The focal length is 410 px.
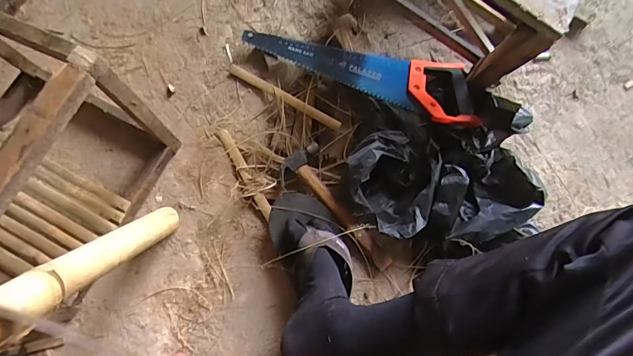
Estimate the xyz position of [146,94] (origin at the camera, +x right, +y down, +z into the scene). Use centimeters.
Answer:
(-30.8, -15.1, 73.5)

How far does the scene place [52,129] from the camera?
1.422ft

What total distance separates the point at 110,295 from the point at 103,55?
1.431 ft

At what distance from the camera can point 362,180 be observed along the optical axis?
63.1 cm

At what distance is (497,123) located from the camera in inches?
26.45

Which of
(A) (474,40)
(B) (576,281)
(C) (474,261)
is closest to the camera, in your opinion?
(B) (576,281)

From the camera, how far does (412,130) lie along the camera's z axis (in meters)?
0.689

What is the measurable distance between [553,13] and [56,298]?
692 millimetres

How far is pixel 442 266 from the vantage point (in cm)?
53.5

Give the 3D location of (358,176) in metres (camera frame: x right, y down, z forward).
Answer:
(0.065, -0.002, 0.630)

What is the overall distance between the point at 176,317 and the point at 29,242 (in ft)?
0.835

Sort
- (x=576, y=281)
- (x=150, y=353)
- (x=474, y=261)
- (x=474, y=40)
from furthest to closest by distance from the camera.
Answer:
(x=474, y=40) > (x=150, y=353) > (x=474, y=261) > (x=576, y=281)

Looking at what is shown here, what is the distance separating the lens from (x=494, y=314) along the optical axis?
442mm

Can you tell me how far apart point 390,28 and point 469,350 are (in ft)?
1.975

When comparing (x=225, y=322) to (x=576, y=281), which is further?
(x=225, y=322)

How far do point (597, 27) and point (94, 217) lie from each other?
3.239 ft

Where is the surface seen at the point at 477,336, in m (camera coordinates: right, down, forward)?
(0.178, 0.175, 0.450)

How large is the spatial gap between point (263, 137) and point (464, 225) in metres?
0.368

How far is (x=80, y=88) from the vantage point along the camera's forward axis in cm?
44.5

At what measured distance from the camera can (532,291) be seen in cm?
42.8

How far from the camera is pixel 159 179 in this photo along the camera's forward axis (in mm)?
687

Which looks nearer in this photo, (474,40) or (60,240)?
(60,240)

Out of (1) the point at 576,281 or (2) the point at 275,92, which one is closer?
(1) the point at 576,281
